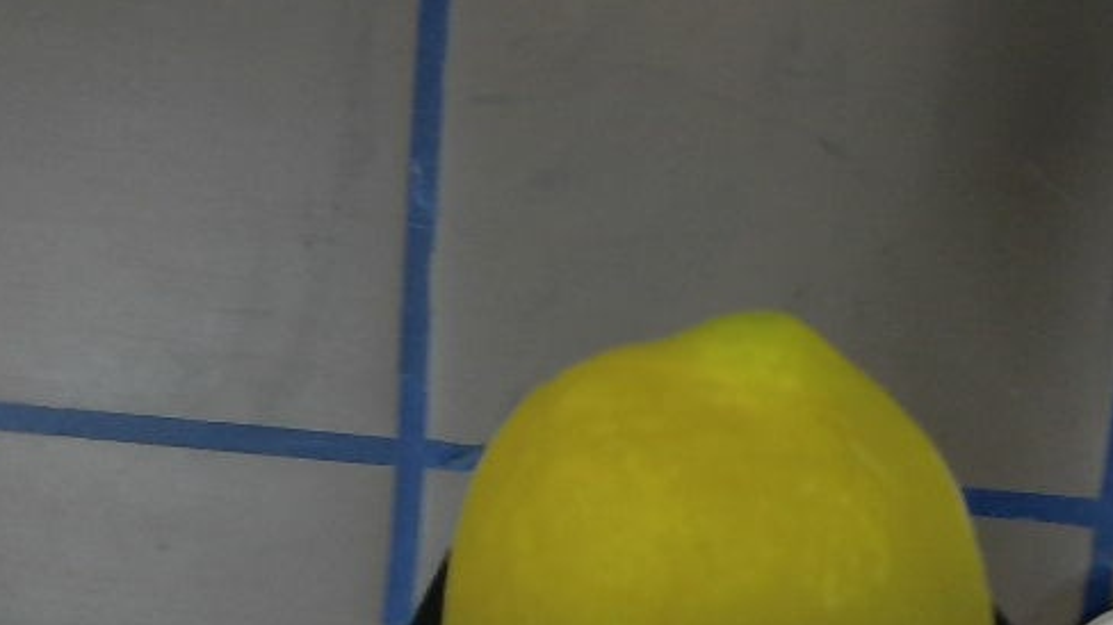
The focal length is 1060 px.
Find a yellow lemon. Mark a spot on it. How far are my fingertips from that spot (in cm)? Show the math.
Where the fingertips would meet: at (691, 591), depth ≈ 16.0 cm
Yellow lemon: at (717, 553), depth ≈ 12.1 cm
Ahead = object depth − fingertip depth = 12.1 − 16.0 = -3.9 cm
Right of the fingertips ≈ 0.0 cm
Down from the fingertips ≈ -1.9 cm
Total distance = √(ahead² + right² + down²) = √((-3.9)² + 0.0² + (-1.9)²) = 4.3 cm
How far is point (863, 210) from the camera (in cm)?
34.4
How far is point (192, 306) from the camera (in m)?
0.347
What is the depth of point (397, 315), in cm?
34.8
